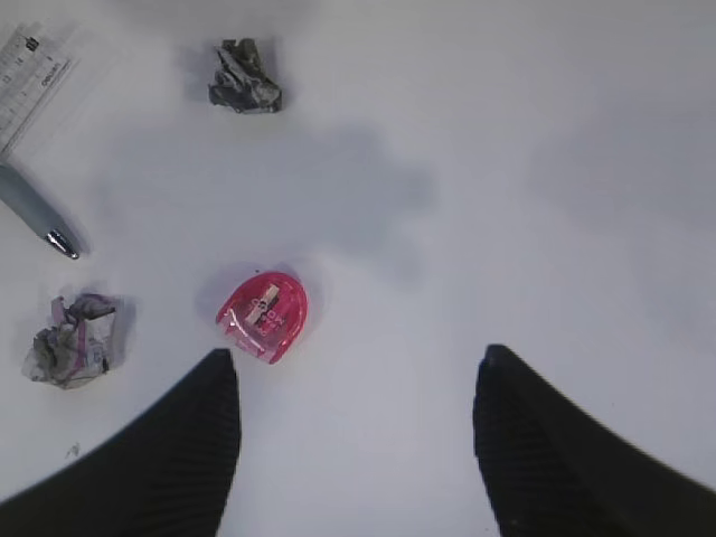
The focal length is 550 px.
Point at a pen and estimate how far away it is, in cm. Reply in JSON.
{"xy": [18, 195], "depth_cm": 26.1}
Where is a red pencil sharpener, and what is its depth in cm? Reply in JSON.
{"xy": [262, 318], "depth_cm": 25.9}
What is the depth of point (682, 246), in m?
0.283
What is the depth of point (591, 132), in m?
0.281
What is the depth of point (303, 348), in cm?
27.4
